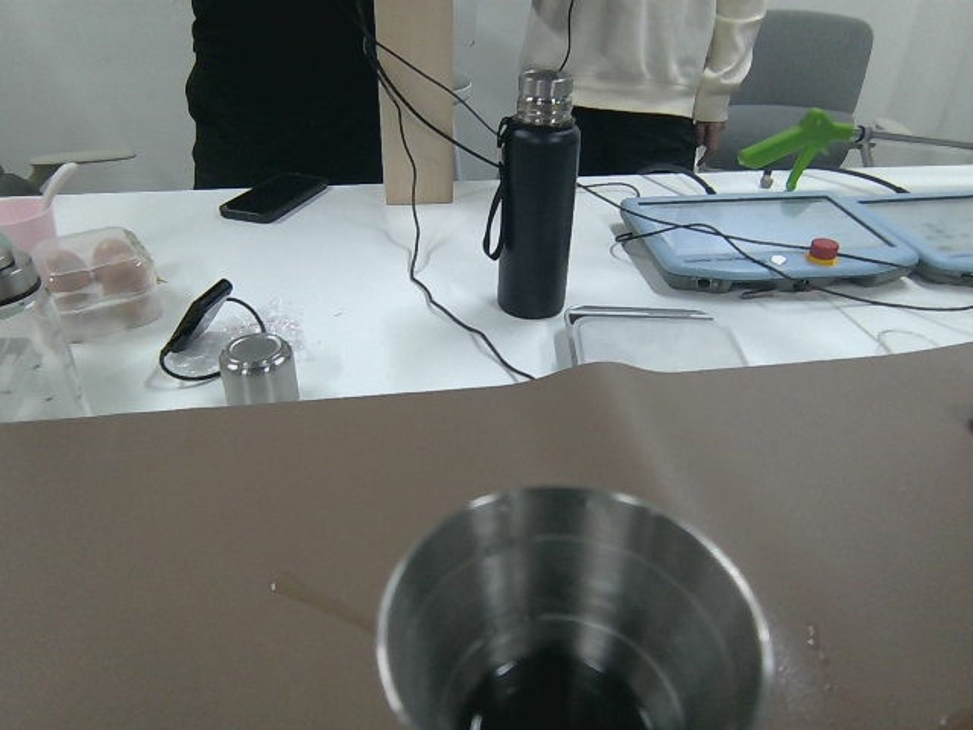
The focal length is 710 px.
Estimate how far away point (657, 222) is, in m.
0.861
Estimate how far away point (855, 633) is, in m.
0.292
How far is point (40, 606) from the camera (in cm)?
29.2
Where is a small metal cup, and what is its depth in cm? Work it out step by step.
Pixel: (259, 373)
Edge pixels: (221, 373), (294, 364)
Span in the image = √((294 − 221)² + (373 − 364)²) = 74 px
Actual span ≈ 5.4 cm
Depth = focal length × actual span / span in the image = 710 × 5.4 / 74 = 51.8 cm
